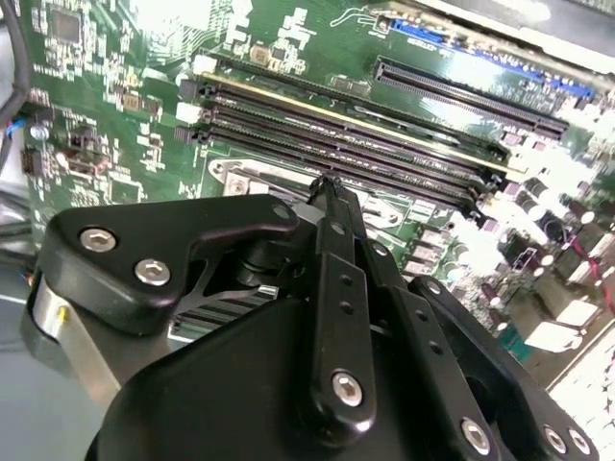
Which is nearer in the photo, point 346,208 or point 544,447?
point 544,447

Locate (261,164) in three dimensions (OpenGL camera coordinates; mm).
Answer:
(-22, 31, -190)

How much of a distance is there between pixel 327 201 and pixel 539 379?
0.610ft

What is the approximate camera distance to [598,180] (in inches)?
7.50

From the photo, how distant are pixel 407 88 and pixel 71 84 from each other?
15.2 centimetres

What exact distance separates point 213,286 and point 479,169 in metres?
0.14

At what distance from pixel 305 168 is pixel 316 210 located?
0.205 ft

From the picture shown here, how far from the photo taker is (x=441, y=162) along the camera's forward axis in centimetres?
18.3

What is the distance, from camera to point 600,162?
186 millimetres

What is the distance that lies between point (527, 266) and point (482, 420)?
171mm

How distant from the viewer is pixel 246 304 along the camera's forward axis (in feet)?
0.78

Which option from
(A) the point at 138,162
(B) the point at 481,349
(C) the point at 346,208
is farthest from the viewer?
(A) the point at 138,162

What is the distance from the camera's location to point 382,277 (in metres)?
0.11

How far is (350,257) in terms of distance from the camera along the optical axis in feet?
0.35

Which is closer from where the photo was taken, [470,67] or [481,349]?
[481,349]

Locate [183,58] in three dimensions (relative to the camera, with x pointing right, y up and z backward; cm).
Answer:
(-5.4, 7.5, -16.7)

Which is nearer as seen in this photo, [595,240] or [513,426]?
[513,426]

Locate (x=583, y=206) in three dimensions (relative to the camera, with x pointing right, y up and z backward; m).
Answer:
(0.141, 0.010, -0.192)

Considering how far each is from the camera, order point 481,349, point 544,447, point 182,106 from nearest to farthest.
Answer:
point 544,447 → point 481,349 → point 182,106

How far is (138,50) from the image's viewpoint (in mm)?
166

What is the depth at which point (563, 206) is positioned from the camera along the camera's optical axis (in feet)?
0.65

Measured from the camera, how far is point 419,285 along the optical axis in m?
0.12

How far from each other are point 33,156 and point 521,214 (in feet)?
0.83
